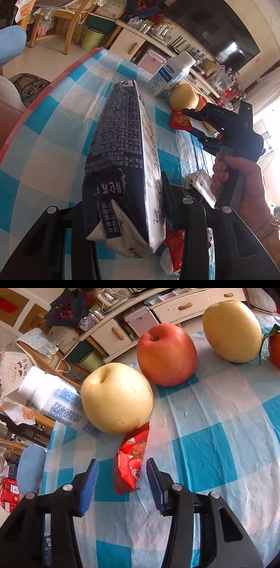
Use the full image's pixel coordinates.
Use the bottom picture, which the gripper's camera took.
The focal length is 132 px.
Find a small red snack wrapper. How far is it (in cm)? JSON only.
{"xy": [132, 460], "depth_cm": 12.1}
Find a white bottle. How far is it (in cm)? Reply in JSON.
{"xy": [55, 400], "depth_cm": 13.9}
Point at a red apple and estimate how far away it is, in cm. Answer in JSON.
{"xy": [167, 355], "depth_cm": 11.1}
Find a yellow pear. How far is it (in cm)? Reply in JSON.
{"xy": [117, 398], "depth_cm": 11.9}
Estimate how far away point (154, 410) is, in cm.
15.7
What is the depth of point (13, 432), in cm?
115.7
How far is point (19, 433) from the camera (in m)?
1.258
